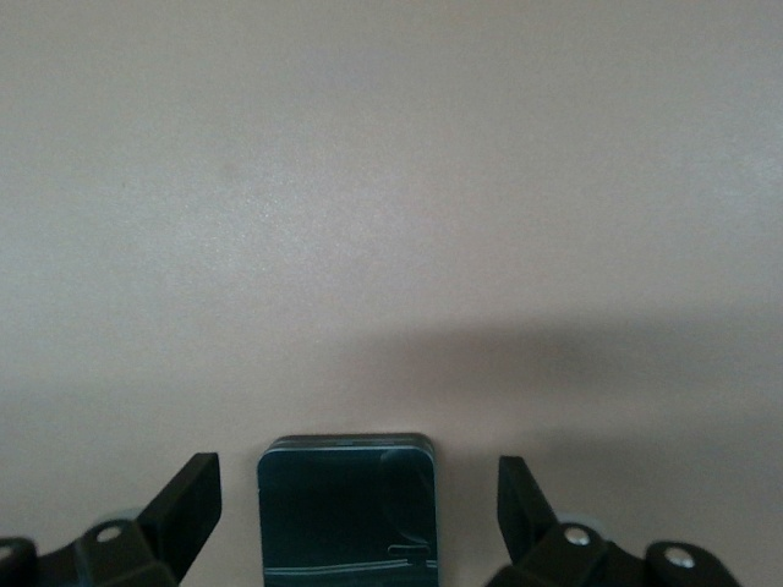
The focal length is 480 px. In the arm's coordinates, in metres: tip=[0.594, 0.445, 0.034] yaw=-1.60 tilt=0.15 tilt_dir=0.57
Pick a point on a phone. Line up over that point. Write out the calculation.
Phone: pixel (346, 502)
Spot straight below the gripper: (372, 446)
Gap right in the picture ~ -0.010 m
Gap up in the picture ~ -0.022 m
Picture right, in the arm's axes = (cos(yaw), sin(yaw)) = (cos(-1.60), sin(-1.60)) = (-0.029, -1.000)
Picture up, in the arm's axes = (-sin(yaw), cos(yaw)) = (1.000, -0.029)
Move = gap right * picture right + gap up * picture up = -0.010 * (-0.029, -1.000) + (-0.022) * (1.000, -0.029) = (-0.022, 0.011) m
Goal = tip + move = (0.594, 0.445) + (-0.022, 0.011) = (0.572, 0.456) m
Length of the move = sqrt((-0.022)**2 + 0.011**2) = 0.025 m
Already lined up (within 0.02 m)? 0.025 >= 0.02, so no
